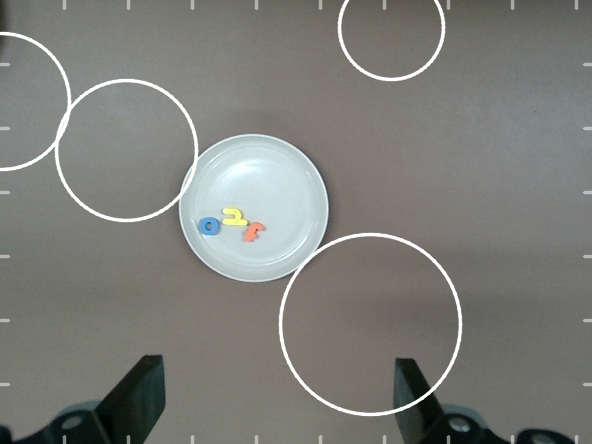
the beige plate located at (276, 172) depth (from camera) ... 54 centimeters.
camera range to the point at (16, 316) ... 58 centimeters.
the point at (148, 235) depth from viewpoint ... 56 centimeters.
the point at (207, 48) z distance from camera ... 52 centimeters.
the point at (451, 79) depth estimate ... 52 centimeters.
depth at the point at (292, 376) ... 59 centimeters.
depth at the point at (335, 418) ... 59 centimeters.
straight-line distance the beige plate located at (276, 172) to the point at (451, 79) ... 27 centimeters.
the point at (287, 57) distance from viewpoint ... 52 centimeters.
